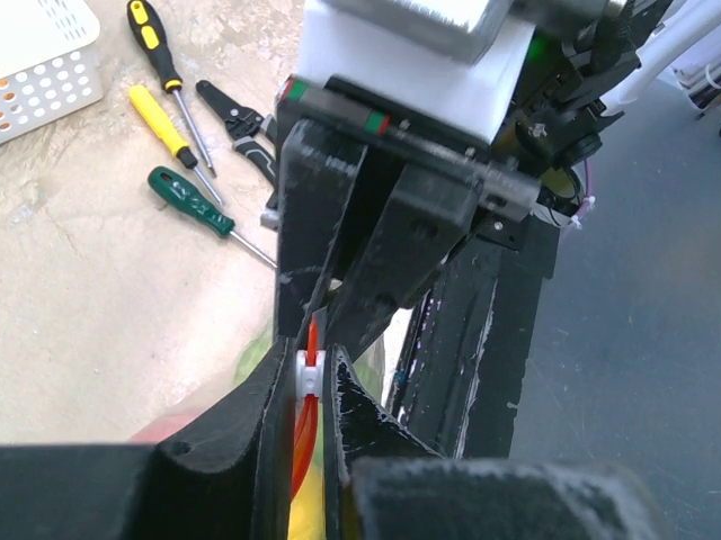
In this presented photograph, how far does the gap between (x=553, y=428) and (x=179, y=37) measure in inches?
21.47

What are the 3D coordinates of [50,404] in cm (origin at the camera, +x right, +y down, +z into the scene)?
(-24.0, 10.4, 36.1)

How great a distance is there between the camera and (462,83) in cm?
12.8

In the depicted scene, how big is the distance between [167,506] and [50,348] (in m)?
0.417

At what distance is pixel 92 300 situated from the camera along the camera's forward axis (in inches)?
15.51

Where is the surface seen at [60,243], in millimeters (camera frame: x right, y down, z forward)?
(-257, -23, 400)

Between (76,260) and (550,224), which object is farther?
(550,224)

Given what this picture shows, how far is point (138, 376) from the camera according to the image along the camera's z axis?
1.267 feet

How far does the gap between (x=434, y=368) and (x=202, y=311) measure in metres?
0.219

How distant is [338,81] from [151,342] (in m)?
0.332

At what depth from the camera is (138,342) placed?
394 millimetres

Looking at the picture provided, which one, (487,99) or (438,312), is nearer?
(487,99)

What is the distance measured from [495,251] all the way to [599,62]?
0.291 m

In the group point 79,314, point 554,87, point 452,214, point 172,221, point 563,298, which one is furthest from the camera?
point 563,298

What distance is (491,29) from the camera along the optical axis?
104mm

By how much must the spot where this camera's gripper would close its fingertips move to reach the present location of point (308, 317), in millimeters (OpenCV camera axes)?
(-3, -9, 13)

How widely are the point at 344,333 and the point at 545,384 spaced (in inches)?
15.18

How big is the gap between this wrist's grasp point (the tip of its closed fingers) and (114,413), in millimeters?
302

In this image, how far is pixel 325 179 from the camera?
13.2 centimetres

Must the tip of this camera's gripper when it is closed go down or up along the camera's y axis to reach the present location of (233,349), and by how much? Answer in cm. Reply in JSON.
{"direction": "down", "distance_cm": 4.4}

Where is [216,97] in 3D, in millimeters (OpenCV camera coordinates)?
(-145, -174, 481)

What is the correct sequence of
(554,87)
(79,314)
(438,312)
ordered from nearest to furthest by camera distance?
(554,87), (79,314), (438,312)

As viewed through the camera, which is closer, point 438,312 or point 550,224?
point 438,312

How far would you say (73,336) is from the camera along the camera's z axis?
381mm

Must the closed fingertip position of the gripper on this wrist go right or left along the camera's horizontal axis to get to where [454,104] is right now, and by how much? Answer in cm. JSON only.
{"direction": "right", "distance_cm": 4.0}

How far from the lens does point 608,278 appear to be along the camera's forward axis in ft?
1.807

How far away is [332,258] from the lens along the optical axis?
0.510 ft
